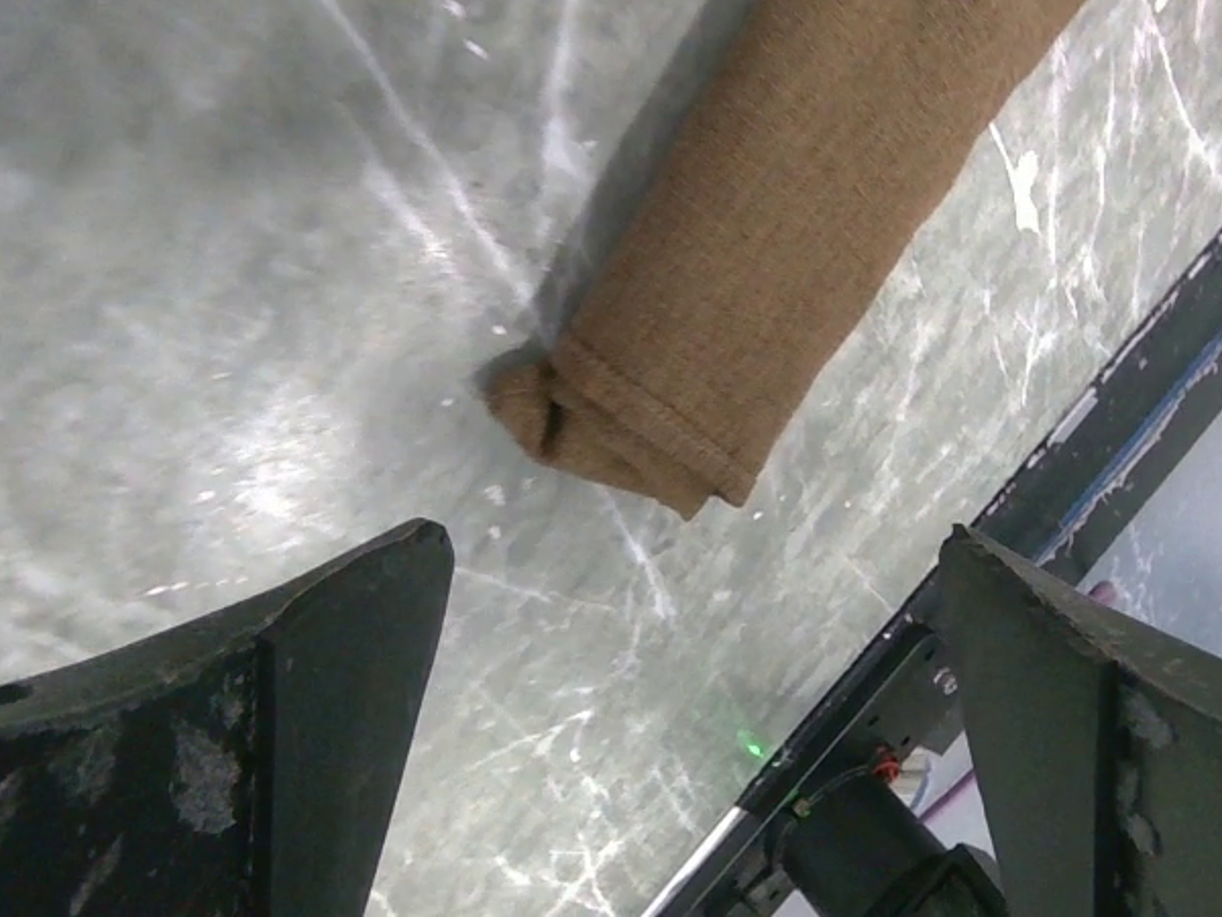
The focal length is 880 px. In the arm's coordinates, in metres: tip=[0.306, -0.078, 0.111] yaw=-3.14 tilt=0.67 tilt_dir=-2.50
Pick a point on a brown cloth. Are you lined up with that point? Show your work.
Brown cloth: pixel (893, 39)
Spot straight below the gripper: (488, 333)
Error right in the picture ≈ 0.103 m
Error up in the picture ≈ 0.068 m
Picture right, in the arm's axes = (cos(yaw), sin(yaw)) = (cos(-3.14), sin(-3.14)) = (-1.000, -0.002)
Picture up, in the arm's axes = (-sin(yaw), cos(yaw)) = (0.002, -1.000)
Move = error right × picture right + error up × picture up = 0.103 × (-1.000, -0.002) + 0.068 × (0.002, -1.000) = (-0.103, -0.068) m
Target = tip + move = (0.306, -0.078) + (-0.103, -0.068) = (0.203, -0.146) m
Length of the move = √((-0.103)² + (-0.068)²) = 0.123 m
Lined up (within 0.02 m)? 0.123 ≥ 0.02, so no
